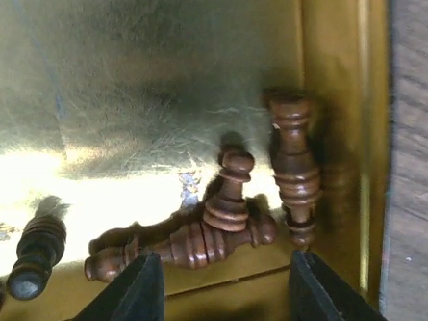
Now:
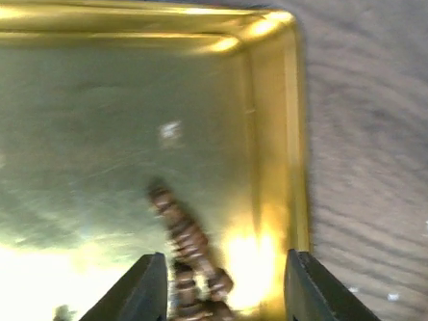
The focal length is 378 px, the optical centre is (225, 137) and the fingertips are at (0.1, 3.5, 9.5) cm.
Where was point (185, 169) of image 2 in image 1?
[192, 16]
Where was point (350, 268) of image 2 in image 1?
out of view
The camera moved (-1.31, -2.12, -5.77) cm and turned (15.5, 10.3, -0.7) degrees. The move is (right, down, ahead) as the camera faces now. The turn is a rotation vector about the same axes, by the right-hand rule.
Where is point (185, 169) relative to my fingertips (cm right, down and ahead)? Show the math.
In image 1: (192, 16)
Lens distortion: small
Corrected for the turn = (192, 16) rotated by (-15.5, -10.3, 0.7) degrees = (125, 120)
Disparity in x = 125 - 185 = -60 px
Pixels from centre = 125 - 225 = -100 px
Depth = (focal length × move right - pixels from centre × move ahead) / disparity = (378 × (-1.31) - (-100) × (-5.77)) / (-60) = (-495.18 - 577) / (-60) = -1072.18 / (-60) = 17.9 cm
Right of the camera = (x - centre x) × depth / focal length = (185 - 225) × 17.9 / 378 = -1.9 cm
Down from the camera = (y - centre y) × depth / focal length = (169 - 137) × 17.9 / 378 = 1.5 cm
Offset = (right, down, depth) - fingertips = (-1.9, 1.5, 17.9) - (0.1, 3.5, 9.5) = (-2.0, -2.0, 8.4) cm
Would closing now pinch that exact spot? no
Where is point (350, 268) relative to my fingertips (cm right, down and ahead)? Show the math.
In image 1: out of view, so can't triangulate
Estimated depth ≈ 22.9 cm
Right of the camera = (x - centre x) × depth / focal length = (350 - 225) × 22.9 / 378 = 7.6 cm
Down from the camera = (y - centre y) × depth / focal length = (268 - 137) × 22.9 / 378 = 7.9 cm
Offset = (right, down, depth) - fingertips = (7.6, 7.9, 22.9) - (0.1, 3.5, 9.5) = (7.5, 4.4, 13.4) cm
Would closing now pinch that exact spot? no
